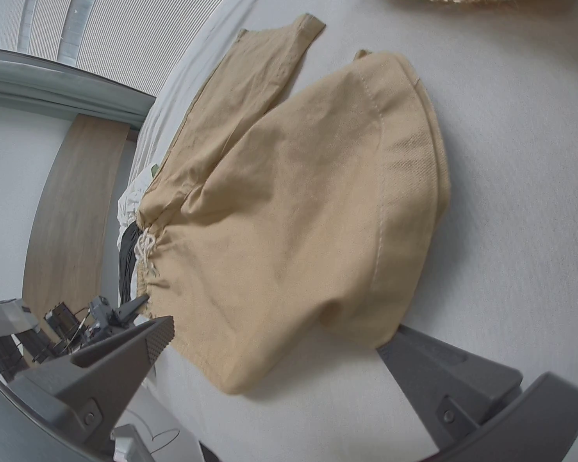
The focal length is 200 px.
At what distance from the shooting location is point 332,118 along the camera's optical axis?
0.340 ft

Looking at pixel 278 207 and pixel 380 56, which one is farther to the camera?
pixel 278 207

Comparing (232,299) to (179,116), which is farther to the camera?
(179,116)

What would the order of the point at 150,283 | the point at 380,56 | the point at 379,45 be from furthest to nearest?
the point at 150,283, the point at 379,45, the point at 380,56

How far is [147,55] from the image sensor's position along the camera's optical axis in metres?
0.736

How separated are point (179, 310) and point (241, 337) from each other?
0.148m

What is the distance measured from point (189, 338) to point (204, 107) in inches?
14.49

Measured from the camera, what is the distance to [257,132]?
0.442 feet

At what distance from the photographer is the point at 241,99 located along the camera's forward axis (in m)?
0.212

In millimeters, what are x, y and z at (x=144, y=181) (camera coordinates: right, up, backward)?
(-402, 137, -472)

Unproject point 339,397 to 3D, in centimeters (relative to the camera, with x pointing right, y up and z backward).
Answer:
(3.4, -10.5, -10.7)

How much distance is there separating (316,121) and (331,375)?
0.155m

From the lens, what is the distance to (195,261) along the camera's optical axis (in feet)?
0.722

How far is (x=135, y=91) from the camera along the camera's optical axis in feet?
2.815

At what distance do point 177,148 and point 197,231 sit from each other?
0.764 feet

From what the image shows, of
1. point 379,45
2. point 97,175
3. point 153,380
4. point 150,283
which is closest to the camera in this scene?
point 379,45

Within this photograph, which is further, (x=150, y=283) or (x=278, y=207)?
(x=150, y=283)

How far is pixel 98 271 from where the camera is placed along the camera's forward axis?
2.319ft

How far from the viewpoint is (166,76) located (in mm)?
891

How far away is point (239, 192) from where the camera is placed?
17.0 cm

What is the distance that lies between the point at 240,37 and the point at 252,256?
379mm

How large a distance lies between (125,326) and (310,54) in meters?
0.498

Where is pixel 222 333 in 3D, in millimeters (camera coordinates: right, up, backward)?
(-67, -108, -193)
